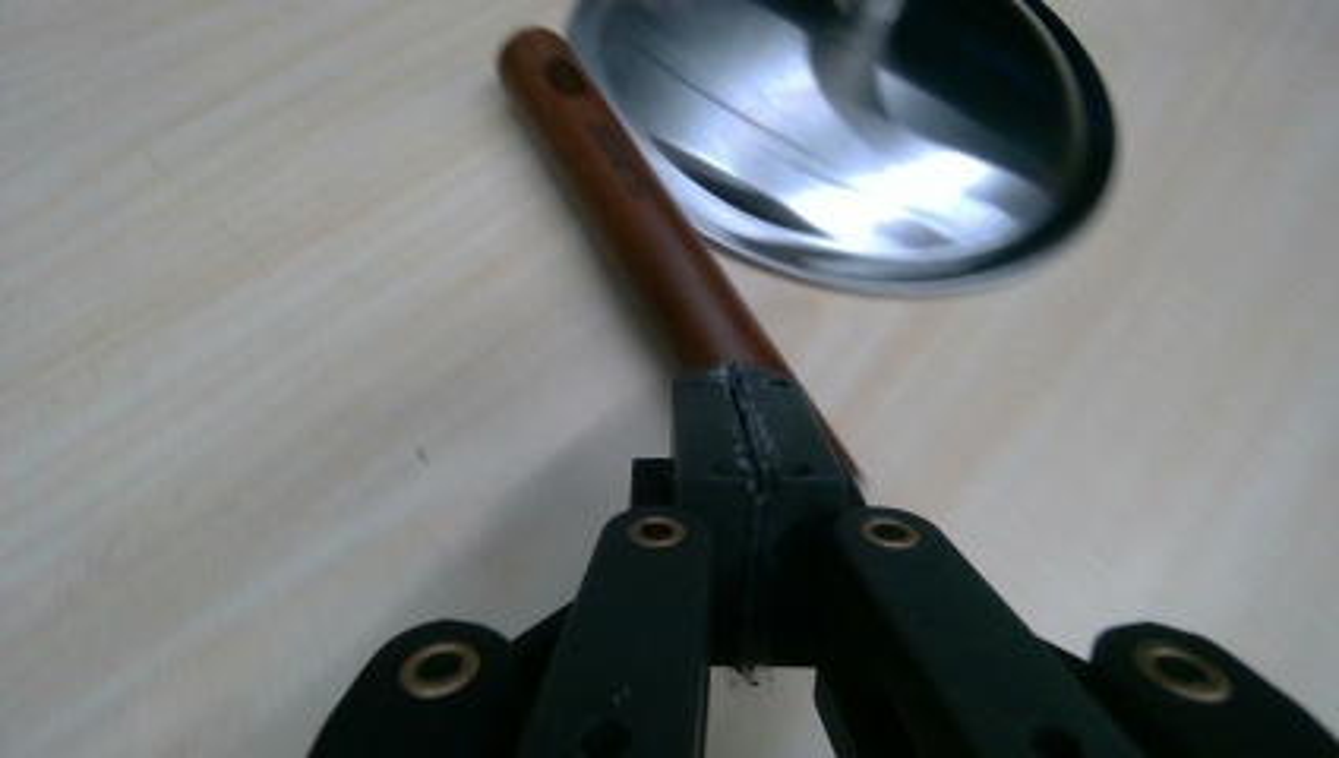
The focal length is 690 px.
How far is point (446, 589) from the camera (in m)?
0.113
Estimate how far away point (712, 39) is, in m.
0.174
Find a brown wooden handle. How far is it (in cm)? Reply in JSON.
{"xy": [642, 235], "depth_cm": 12.1}
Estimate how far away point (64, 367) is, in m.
0.124
